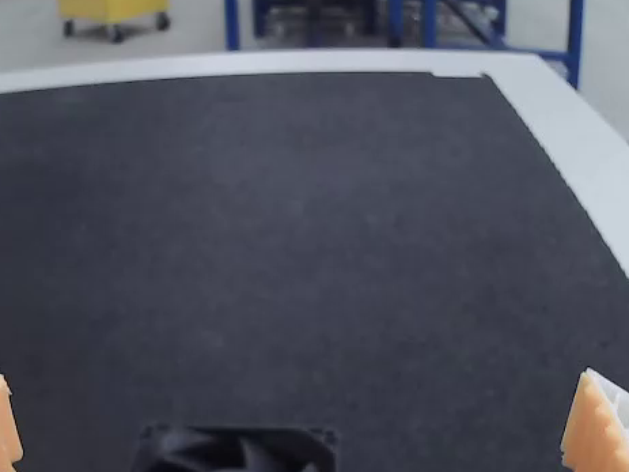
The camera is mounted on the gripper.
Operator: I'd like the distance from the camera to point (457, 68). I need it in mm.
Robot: 998
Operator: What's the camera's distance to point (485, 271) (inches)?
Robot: 20.5
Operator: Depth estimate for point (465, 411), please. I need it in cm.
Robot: 39.0
